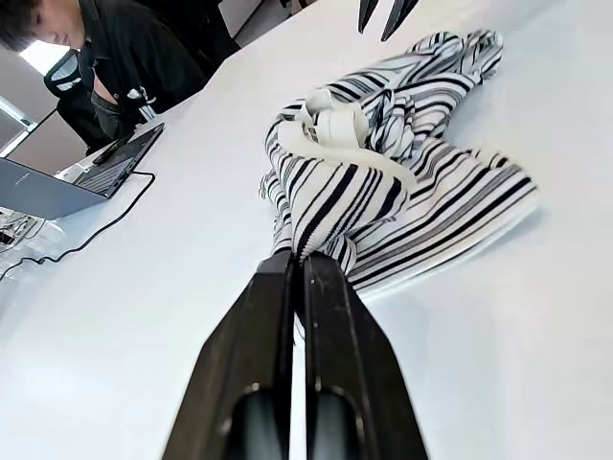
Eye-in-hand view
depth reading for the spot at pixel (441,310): 155 millimeters
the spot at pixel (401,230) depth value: 172 millimeters
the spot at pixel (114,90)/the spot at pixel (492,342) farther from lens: the spot at pixel (114,90)
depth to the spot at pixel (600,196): 149 millimeters
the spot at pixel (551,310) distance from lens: 133 millimeters
